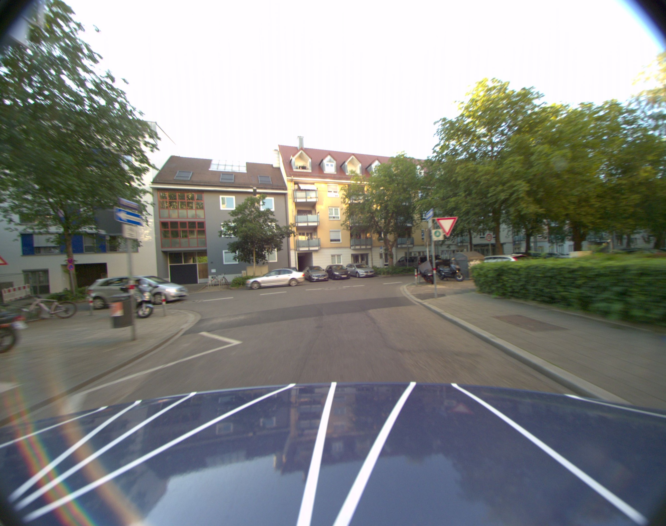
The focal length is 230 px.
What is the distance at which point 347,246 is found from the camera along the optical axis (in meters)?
29.3

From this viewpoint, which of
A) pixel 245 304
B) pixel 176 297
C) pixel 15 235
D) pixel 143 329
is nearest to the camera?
pixel 143 329

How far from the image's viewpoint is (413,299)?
995cm

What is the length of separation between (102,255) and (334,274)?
21.4 metres

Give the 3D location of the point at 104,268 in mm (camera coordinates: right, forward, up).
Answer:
(-21928, 22280, -230)

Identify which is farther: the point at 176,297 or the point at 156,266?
the point at 156,266

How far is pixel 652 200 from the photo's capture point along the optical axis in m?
15.5

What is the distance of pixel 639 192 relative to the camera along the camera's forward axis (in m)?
17.0

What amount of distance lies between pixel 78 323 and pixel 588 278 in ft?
51.5

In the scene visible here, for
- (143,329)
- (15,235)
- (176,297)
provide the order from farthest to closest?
1. (15,235)
2. (176,297)
3. (143,329)

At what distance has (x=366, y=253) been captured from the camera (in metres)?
31.8

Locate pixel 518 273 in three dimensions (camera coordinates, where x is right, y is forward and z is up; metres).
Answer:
(5.30, 6.74, -0.24)

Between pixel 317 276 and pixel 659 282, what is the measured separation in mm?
19269

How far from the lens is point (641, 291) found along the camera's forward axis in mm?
3990

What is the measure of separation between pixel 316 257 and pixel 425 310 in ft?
69.2

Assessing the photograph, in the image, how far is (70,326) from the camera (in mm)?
8526

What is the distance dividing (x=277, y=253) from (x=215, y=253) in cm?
637

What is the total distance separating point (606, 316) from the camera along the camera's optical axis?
14.8 feet

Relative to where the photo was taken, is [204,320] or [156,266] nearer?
[204,320]

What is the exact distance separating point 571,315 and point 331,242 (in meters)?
25.2

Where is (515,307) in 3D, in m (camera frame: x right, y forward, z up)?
(5.49, 7.09, -1.28)

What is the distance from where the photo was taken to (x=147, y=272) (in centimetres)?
2263

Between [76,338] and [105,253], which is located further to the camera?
[105,253]
